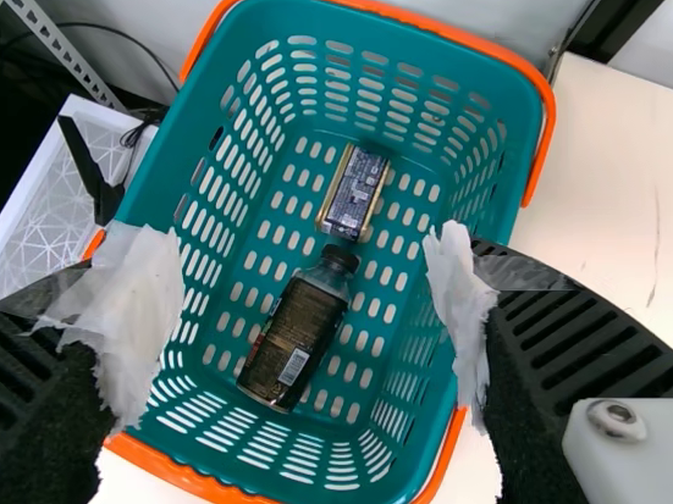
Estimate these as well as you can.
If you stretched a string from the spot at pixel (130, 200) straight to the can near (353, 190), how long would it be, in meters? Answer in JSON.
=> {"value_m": 0.227}
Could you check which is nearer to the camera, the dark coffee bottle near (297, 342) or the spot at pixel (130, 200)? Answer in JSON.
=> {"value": "spot at pixel (130, 200)"}
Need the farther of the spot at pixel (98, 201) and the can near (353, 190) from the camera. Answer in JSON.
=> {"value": "spot at pixel (98, 201)"}
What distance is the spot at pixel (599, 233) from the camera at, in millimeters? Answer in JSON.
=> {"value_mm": 395}
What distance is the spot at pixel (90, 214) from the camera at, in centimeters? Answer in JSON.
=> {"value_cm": 71.2}
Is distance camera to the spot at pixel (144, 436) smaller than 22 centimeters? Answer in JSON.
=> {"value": false}
